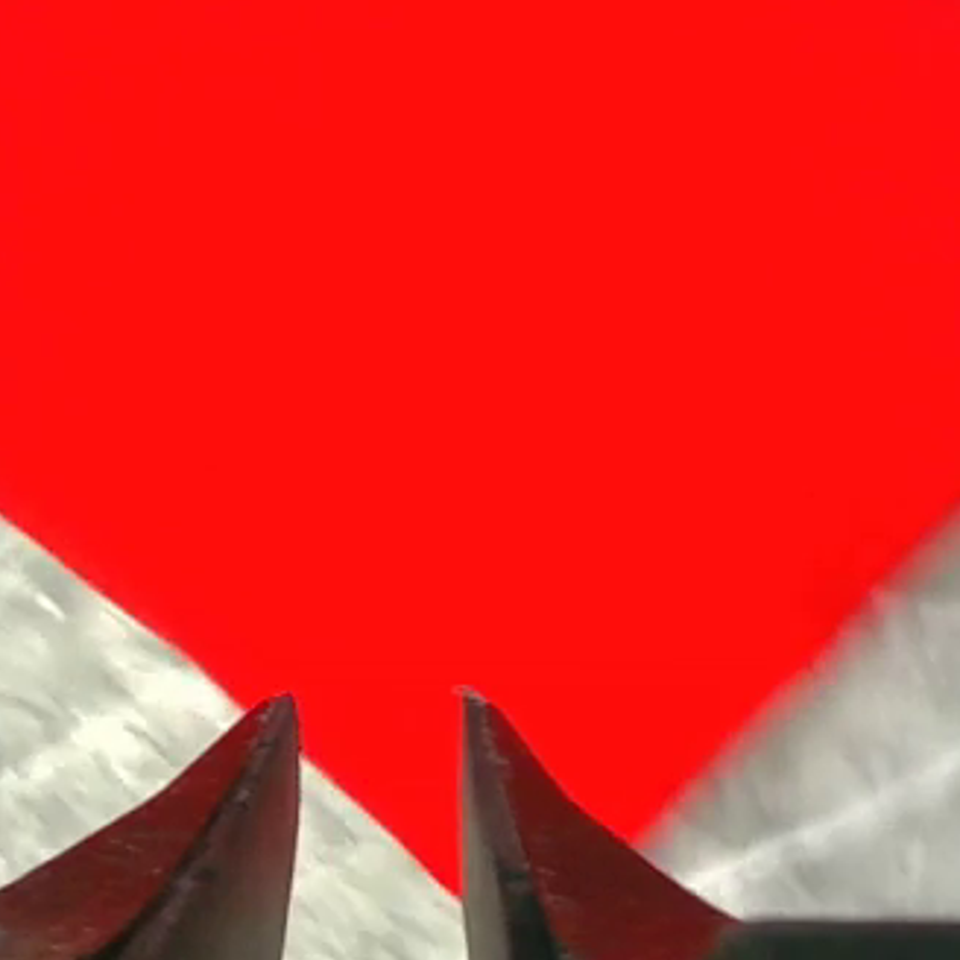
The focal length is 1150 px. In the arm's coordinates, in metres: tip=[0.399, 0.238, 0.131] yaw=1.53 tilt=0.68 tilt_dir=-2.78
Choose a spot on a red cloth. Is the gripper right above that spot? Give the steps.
Red cloth: at (504, 291)
Spot straight below the gripper: (534, 565)
Error right in the image ≈ -0.007 m
Error up in the image ≈ 0.054 m
Image right, in the arm's axes = (cos(yaw), sin(yaw)) = (cos(1.53), sin(1.53)) = (0.041, 0.999)
Image up, in the arm's axes = (-sin(yaw), cos(yaw)) = (-0.999, 0.041)
Move = error right × image right + error up × image up = -0.007 × (0.041, 0.999) + 0.054 × (-0.999, 0.041) = (-0.054, -0.005) m
Goal = tip + move = (0.399, 0.238) + (-0.054, -0.005) = (0.345, 0.233) m
Distance to move = √((-0.054)² + (-0.005)²) = 0.054 m
Lined up (within 0.02 m)? 0.054 ≥ 0.02, so no
